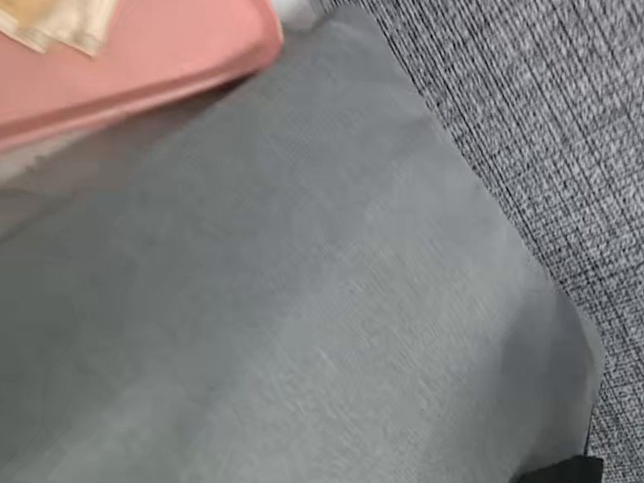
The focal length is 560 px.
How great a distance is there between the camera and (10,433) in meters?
0.154

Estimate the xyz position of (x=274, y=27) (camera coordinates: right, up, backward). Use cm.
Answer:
(-2.7, 11.6, -34.1)

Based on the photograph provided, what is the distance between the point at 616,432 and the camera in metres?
0.461

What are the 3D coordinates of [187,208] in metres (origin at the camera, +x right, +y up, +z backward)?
(-0.051, 0.011, -0.215)

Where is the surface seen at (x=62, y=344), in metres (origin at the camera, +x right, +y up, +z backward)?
(-0.080, -0.030, -0.171)

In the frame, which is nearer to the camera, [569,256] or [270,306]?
[270,306]

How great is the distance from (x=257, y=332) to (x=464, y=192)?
19.6cm

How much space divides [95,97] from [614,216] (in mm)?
353

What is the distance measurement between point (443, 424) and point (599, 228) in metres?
0.232

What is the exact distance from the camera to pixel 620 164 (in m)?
0.398

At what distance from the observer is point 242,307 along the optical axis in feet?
0.707

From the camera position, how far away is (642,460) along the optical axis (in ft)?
1.494

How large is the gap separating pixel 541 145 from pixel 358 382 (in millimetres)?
266

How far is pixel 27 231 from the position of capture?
17.9 centimetres

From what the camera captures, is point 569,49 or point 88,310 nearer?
point 88,310

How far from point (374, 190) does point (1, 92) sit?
171 millimetres

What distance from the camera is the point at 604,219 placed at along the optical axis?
0.415m

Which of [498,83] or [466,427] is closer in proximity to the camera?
[466,427]

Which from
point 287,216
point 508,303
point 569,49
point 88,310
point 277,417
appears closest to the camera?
point 88,310

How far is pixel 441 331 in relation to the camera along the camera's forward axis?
290mm

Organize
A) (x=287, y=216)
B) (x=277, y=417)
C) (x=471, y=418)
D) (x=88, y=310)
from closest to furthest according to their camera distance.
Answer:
(x=88, y=310)
(x=277, y=417)
(x=287, y=216)
(x=471, y=418)

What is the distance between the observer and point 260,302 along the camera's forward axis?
221 millimetres

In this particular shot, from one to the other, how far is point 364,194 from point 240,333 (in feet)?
0.356
